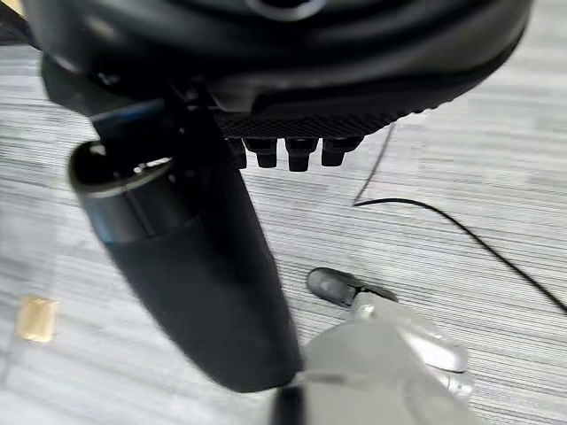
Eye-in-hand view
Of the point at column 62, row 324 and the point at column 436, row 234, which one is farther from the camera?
The point at column 62, row 324 is further away.
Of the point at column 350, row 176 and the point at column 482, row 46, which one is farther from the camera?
The point at column 350, row 176 is further away.
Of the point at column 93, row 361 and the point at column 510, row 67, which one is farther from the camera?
The point at column 93, row 361 is further away.
